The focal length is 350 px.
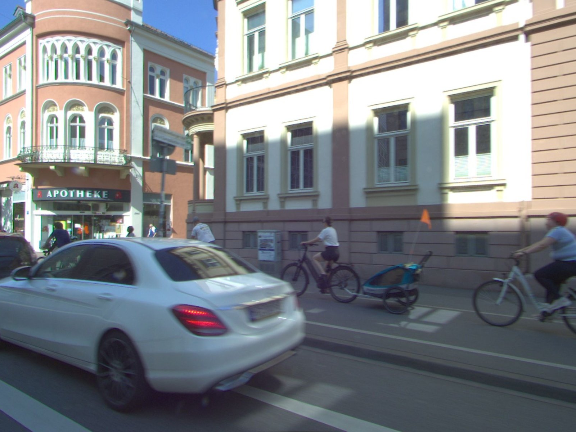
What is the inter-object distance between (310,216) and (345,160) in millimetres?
1986

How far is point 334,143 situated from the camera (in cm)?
1068

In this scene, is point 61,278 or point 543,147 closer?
point 61,278

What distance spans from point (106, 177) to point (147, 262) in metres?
21.2

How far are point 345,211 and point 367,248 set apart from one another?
4.02ft

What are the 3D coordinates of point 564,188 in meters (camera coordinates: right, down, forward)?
(6.00, -0.58, 7.53)

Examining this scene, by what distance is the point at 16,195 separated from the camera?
23702 millimetres

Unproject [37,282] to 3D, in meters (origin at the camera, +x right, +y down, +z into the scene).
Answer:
(-2.79, 0.72, 4.01)

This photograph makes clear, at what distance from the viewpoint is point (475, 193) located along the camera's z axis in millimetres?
8606

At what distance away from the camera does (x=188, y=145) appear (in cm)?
835

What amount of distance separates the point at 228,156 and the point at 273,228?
3.36 metres

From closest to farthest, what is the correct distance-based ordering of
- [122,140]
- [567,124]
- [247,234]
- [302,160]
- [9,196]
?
1. [567,124]
2. [302,160]
3. [247,234]
4. [122,140]
5. [9,196]

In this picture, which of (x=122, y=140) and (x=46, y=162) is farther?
(x=122, y=140)

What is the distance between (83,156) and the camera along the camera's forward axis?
71.7 feet

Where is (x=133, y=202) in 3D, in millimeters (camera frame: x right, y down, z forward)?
(-9808, -820, 22761)

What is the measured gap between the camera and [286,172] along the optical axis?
1177cm

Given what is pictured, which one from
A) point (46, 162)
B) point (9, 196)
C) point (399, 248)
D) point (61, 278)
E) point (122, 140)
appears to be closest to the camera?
point (61, 278)

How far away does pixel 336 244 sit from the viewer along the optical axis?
7236 mm

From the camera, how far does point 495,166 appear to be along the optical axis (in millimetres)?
8516

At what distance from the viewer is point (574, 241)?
15.8 ft

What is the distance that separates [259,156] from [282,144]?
3.87 ft

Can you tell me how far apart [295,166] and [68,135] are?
17.0m

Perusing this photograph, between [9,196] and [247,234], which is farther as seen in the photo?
[9,196]
